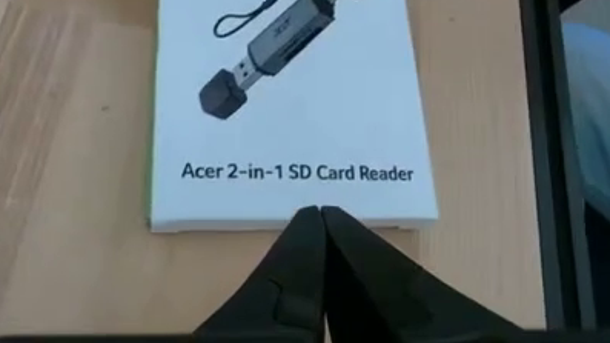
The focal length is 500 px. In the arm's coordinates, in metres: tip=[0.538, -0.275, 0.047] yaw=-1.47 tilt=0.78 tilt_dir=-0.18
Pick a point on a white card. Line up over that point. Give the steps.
White card: pixel (289, 54)
Going straight down, the gripper lands at: (269, 252)
Error right in the image ≈ 0.002 m
Error up in the image ≈ 0.057 m
Image right, in the arm's axes = (cos(yaw), sin(yaw)) = (cos(-1.47), sin(-1.47)) = (0.101, -0.995)
Image up, in the arm's axes = (-sin(yaw), cos(yaw)) = (0.995, 0.101)
Move = error right × image right + error up × image up = 0.002 × (0.101, -0.995) + 0.057 × (0.995, 0.101) = (0.057, 0.004) m
New position = tip + move = (0.538, -0.275) + (0.057, 0.004) = (0.595, -0.271) m
Distance to move = √(0.057² + 0.004²) = 0.057 m
Lined up already (within 0.02 m)? 0.057 ≥ 0.02, so no
